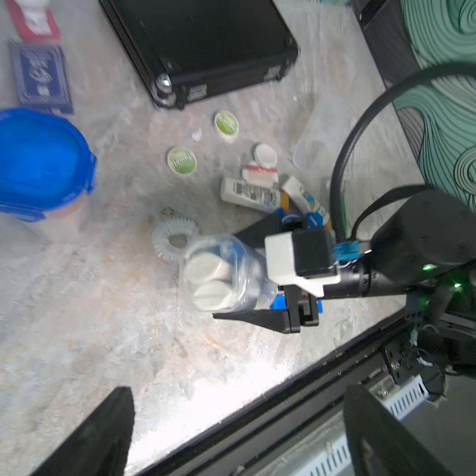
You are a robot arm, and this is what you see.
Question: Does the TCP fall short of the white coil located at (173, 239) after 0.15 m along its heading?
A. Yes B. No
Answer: A. Yes

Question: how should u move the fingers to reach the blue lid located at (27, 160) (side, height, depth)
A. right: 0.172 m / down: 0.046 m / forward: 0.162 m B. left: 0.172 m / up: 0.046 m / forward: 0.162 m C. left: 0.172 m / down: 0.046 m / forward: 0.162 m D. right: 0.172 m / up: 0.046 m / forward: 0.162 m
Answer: B. left: 0.172 m / up: 0.046 m / forward: 0.162 m

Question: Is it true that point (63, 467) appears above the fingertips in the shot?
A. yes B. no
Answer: B. no

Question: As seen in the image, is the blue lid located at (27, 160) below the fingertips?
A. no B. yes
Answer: A. no

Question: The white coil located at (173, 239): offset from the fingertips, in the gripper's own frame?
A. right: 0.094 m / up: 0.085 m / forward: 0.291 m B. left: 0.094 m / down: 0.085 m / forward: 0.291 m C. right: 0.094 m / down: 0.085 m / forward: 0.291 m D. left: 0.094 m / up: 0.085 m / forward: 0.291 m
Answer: B. left: 0.094 m / down: 0.085 m / forward: 0.291 m

